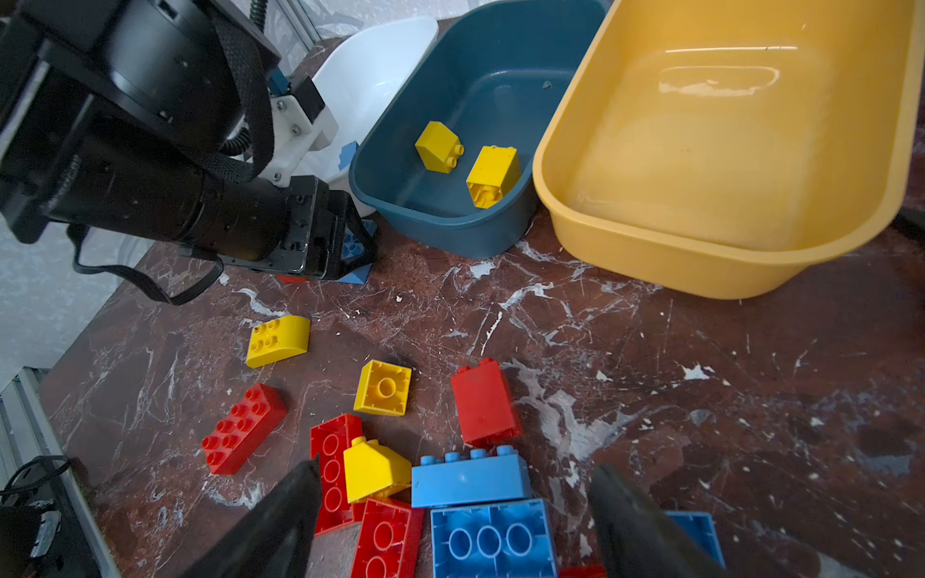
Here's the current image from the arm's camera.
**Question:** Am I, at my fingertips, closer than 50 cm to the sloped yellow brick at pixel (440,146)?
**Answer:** yes

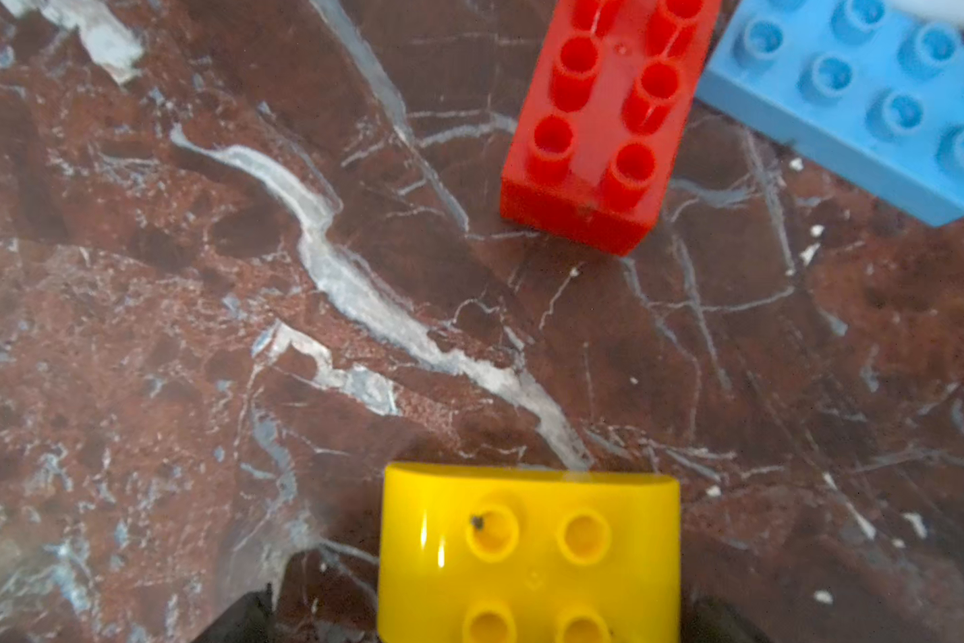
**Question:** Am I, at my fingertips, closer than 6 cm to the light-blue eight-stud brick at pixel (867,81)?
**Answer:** no

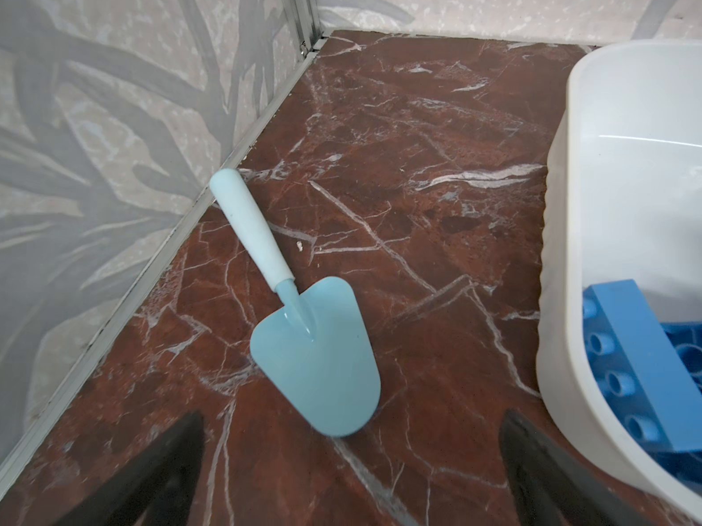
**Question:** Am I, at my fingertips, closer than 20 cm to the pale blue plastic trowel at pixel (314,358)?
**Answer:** yes

